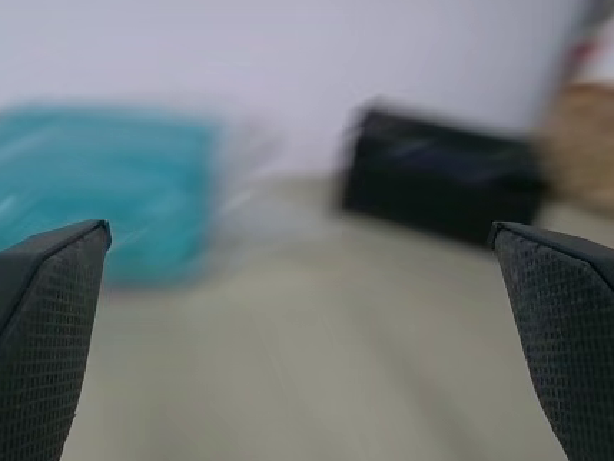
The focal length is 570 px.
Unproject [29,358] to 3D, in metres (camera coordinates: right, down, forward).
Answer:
(-0.033, 0.016, 0.066)

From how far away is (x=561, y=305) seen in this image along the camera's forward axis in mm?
86

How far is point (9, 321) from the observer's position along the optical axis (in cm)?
6.3

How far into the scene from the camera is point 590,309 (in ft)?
0.259

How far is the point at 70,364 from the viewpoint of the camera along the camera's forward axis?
0.081 m

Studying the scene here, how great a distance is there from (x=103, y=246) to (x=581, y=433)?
80 millimetres

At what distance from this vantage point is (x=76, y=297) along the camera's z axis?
8.4 cm

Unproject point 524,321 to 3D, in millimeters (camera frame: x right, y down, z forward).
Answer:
(36, 15, 98)

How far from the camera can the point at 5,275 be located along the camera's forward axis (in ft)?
0.227

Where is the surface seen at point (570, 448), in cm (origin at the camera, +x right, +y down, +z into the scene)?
(3.7, 3.1, 8.5)

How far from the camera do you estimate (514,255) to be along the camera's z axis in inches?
3.97

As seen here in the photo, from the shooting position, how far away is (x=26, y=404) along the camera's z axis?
0.215 feet

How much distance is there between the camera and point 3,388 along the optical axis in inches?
2.37
